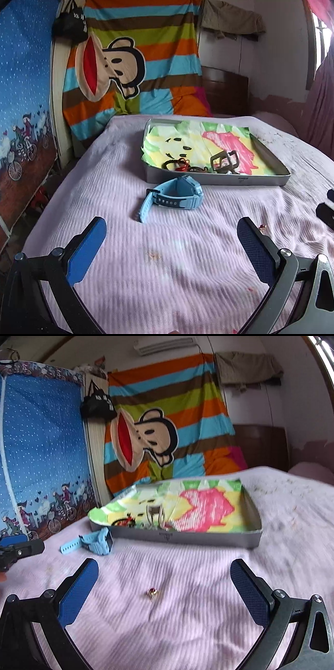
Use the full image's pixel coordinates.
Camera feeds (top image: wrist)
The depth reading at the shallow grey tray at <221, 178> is 27 cm.
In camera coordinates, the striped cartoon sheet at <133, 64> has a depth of 120 cm.
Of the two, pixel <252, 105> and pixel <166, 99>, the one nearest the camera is pixel <166, 99>.
